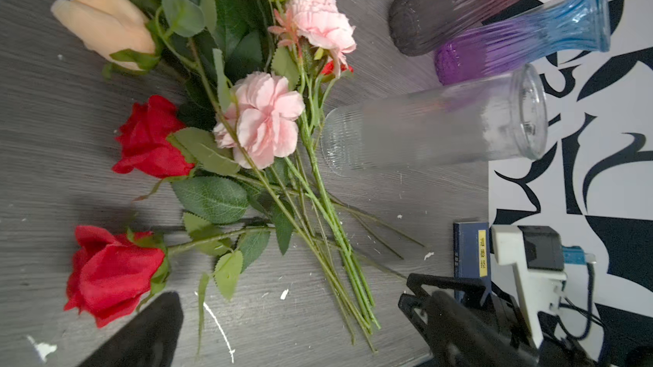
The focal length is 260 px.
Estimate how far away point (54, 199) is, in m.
0.180
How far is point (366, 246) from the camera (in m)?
0.369
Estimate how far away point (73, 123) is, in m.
0.188
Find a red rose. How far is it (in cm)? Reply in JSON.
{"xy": [114, 267], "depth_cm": 16.4}
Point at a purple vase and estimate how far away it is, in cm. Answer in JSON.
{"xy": [438, 7], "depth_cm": 37.5}
